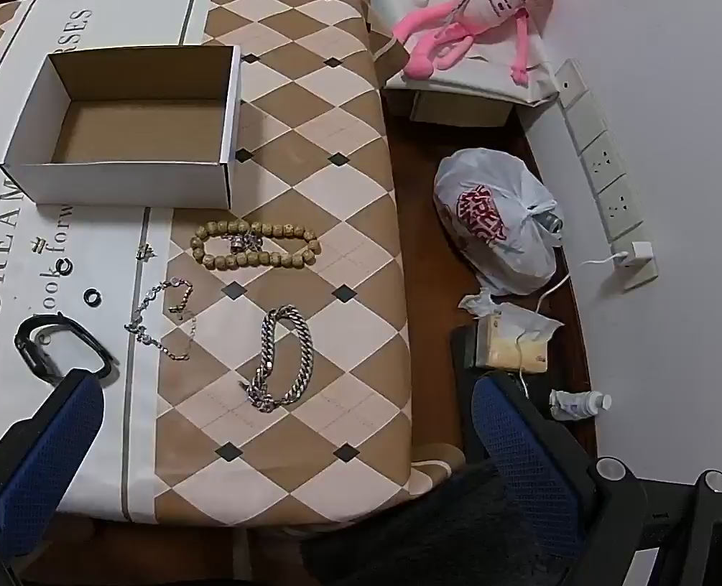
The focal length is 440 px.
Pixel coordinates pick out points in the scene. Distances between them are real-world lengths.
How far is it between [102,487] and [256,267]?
20.8 centimetres

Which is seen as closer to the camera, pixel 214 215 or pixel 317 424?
pixel 317 424

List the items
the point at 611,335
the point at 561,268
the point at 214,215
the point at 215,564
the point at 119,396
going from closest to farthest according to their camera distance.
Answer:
the point at 119,396 → the point at 214,215 → the point at 215,564 → the point at 611,335 → the point at 561,268

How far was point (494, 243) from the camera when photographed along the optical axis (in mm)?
735

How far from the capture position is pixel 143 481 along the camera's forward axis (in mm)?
270

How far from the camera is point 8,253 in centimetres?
28.4

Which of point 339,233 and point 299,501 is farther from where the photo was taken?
point 339,233

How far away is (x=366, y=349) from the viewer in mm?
334

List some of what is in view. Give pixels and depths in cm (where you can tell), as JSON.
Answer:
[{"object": "pink plush toy", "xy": [478, 11], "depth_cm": 75.5}, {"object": "power strip", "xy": [607, 169], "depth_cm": 68.6}, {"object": "wooden bead bracelet", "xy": [256, 245]}, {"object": "thin silver bracelet", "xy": [165, 312]}, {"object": "black watch", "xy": [62, 345], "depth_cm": 28.0}, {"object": "thick silver chain", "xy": [284, 359]}]

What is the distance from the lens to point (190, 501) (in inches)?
10.82

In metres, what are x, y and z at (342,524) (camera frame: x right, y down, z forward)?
(-0.008, 0.175, 0.303)

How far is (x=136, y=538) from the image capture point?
609 millimetres

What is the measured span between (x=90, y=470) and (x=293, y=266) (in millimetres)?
222

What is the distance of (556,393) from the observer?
31.41 inches

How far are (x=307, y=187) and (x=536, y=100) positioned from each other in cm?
68.3

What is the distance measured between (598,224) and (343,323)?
0.62 meters

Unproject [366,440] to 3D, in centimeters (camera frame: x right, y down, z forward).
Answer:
(0.7, 10.9, 31.6)

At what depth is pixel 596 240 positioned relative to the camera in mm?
743
